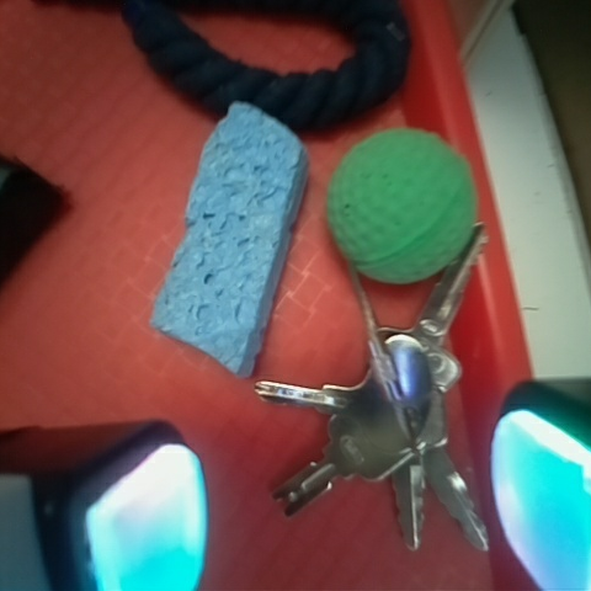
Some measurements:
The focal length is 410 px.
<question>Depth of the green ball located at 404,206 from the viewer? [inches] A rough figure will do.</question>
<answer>Roughly 4 in</answer>
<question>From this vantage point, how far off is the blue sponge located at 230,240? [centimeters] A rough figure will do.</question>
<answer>Roughly 10 cm</answer>
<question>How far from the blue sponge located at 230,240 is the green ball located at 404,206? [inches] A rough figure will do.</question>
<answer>Roughly 2 in</answer>
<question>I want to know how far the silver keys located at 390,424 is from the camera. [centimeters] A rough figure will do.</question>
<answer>Roughly 12 cm</answer>
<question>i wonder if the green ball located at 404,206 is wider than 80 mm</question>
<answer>No</answer>
